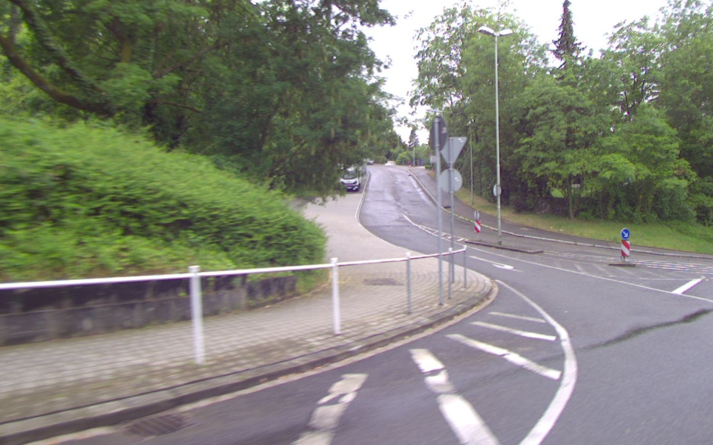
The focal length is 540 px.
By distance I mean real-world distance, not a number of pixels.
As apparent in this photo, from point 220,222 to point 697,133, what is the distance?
37.7 metres

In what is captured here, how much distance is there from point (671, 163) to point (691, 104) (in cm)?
481

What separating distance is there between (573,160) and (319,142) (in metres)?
26.5

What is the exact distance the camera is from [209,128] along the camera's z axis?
555 inches

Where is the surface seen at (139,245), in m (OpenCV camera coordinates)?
(-2.95, 0.31, 7.49)

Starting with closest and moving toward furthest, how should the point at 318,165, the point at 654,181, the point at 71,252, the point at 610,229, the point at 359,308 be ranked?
the point at 71,252
the point at 359,308
the point at 318,165
the point at 610,229
the point at 654,181

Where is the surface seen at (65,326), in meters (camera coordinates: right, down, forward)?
(-3.30, 1.14, 6.27)

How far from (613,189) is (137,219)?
33.6 m

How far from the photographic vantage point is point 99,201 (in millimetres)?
7400

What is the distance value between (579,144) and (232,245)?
123 ft

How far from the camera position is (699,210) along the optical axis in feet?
122

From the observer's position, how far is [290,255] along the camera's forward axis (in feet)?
36.5

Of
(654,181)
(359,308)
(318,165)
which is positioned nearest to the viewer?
(359,308)

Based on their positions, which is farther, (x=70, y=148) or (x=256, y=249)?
(x=256, y=249)

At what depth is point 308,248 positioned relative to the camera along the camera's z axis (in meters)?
11.8

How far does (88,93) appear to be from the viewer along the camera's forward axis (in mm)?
13592

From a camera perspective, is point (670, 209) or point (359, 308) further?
point (670, 209)

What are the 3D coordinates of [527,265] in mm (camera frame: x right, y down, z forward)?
(5902, 1444, 18543)

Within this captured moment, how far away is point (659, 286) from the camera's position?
45.2 ft

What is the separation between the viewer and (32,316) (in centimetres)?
596

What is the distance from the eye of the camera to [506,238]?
3039 cm

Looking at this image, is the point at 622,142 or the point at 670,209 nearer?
the point at 622,142

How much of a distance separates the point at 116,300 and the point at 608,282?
40.8 feet
